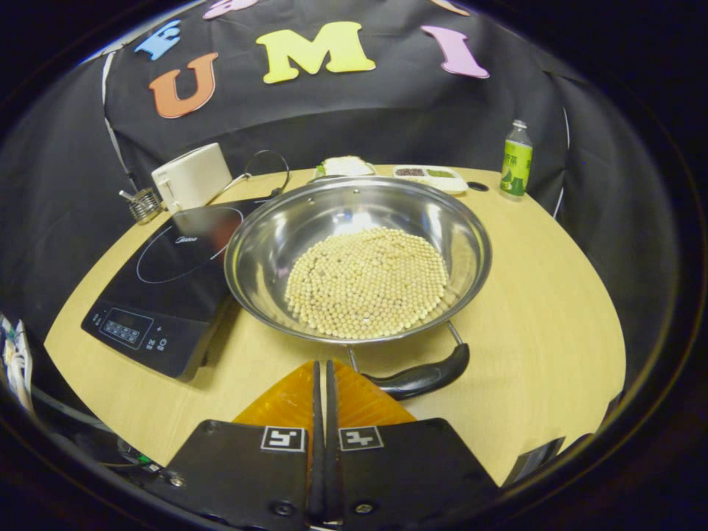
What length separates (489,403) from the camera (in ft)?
0.506

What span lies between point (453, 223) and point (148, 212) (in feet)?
2.433

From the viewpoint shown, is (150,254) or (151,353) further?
(150,254)

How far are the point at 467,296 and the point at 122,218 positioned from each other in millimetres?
1101

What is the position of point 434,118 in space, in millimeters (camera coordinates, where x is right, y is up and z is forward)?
(288, 543, 606)

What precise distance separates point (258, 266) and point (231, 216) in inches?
6.19

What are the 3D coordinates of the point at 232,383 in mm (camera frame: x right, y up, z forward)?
(-115, -132, 184)

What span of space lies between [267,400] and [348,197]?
300 millimetres

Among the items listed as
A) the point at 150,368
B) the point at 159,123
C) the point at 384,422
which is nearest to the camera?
the point at 384,422

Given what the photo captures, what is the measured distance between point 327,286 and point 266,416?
0.188 m

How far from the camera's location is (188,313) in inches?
7.50

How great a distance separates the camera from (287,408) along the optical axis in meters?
0.085

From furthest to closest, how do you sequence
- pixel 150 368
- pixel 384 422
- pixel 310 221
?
1. pixel 310 221
2. pixel 150 368
3. pixel 384 422

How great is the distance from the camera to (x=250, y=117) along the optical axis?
0.586m

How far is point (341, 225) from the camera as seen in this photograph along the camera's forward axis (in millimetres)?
328

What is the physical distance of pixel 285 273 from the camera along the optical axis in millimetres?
277

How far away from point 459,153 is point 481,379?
0.802 meters

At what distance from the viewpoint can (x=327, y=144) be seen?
2.260 feet

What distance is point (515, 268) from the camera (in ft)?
0.913

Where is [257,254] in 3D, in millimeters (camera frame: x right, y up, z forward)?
(-112, 16, 261)

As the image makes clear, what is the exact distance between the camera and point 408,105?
582 millimetres

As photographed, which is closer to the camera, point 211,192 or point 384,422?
point 384,422

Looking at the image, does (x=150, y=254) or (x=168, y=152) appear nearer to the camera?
(x=150, y=254)
